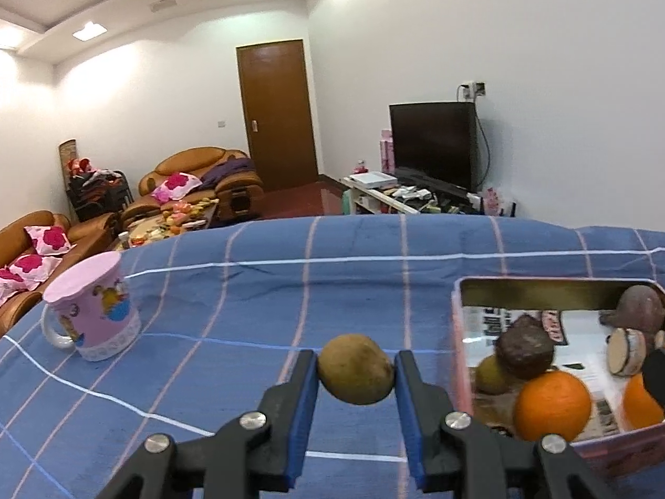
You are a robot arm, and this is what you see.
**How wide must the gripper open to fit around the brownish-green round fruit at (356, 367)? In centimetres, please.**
Approximately 2.9 centimetres

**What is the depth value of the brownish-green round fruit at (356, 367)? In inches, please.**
Approximately 4.2 inches

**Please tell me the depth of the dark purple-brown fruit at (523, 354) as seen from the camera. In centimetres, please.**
Approximately 16.2 centimetres

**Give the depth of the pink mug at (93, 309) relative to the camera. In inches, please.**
Approximately 9.1 inches

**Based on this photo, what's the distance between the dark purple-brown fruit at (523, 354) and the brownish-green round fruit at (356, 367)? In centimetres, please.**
Approximately 11.1 centimetres

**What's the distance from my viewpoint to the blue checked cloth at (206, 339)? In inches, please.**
Approximately 10.6 inches

